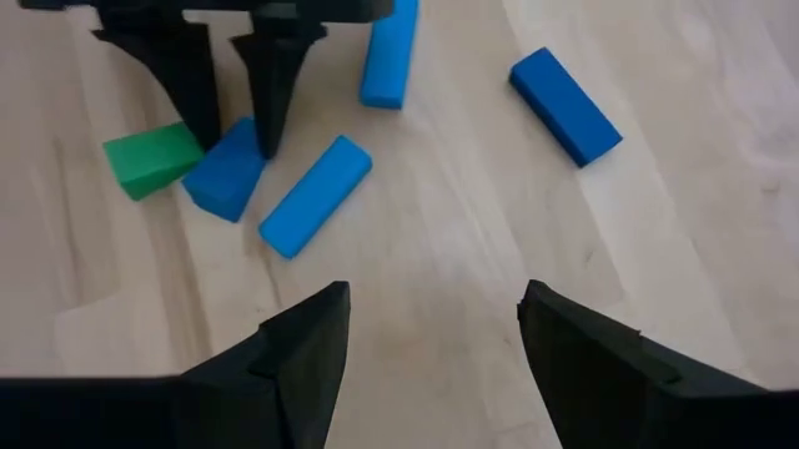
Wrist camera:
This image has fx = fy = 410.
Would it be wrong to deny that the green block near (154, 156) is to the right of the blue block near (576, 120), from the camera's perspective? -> no
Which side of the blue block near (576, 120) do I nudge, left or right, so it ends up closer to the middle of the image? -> right
